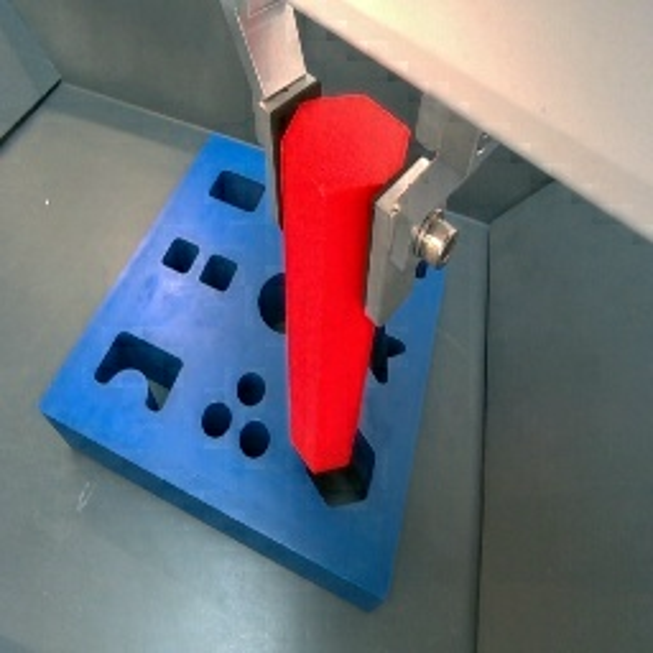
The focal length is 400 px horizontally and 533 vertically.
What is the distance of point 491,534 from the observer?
0.889 ft

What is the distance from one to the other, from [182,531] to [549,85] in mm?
278

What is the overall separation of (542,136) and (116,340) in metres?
0.273

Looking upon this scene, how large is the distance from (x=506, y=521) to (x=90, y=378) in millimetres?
285

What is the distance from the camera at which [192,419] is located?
251 mm

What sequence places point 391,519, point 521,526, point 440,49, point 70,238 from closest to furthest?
point 440,49, point 391,519, point 521,526, point 70,238

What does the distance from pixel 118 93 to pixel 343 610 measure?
0.467 m

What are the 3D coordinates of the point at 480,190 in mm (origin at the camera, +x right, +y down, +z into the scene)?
(164, -104, 401)

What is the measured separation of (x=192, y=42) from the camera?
16.10 inches

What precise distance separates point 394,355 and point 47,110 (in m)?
0.440

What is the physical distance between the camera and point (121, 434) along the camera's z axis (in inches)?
9.57

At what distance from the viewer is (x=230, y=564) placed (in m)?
0.262

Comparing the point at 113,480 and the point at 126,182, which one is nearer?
the point at 113,480

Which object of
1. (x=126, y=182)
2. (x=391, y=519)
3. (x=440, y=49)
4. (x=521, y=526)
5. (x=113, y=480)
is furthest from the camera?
(x=126, y=182)

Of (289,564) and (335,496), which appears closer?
(289,564)

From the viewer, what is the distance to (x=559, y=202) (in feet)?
1.149

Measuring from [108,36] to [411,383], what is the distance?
0.424 metres

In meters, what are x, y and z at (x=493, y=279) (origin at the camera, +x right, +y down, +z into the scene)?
(0.165, -0.033, 0.374)

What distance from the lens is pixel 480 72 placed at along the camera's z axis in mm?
70

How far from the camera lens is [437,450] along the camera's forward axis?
1.004ft

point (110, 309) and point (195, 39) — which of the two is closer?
point (110, 309)

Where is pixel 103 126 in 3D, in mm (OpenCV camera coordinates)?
(-241, -168, 440)

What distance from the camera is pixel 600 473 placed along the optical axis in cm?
23.9
